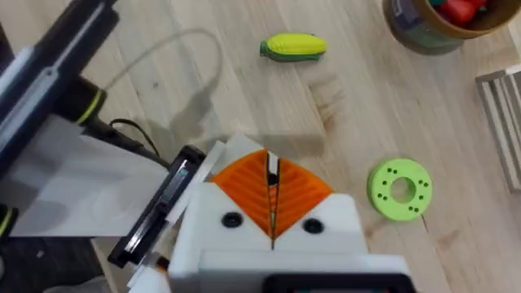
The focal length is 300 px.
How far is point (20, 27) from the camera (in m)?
0.397
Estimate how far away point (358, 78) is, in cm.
43.3
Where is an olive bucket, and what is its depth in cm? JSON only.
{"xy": [431, 29], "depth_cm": 36.4}
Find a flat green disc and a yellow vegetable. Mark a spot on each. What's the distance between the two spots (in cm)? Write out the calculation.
Flat green disc: at (399, 189), depth ≈ 43.5 cm
Yellow vegetable: at (293, 46), depth ≈ 39.2 cm
Offset across the image ≈ 25.1 cm
Depth offset = 43.5 − 39.2 = 4.3 cm
Total distance = √(offset across the image² + depth offset²) = √(25.1² + 4.3²) = 25.5 cm
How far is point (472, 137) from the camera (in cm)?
44.8
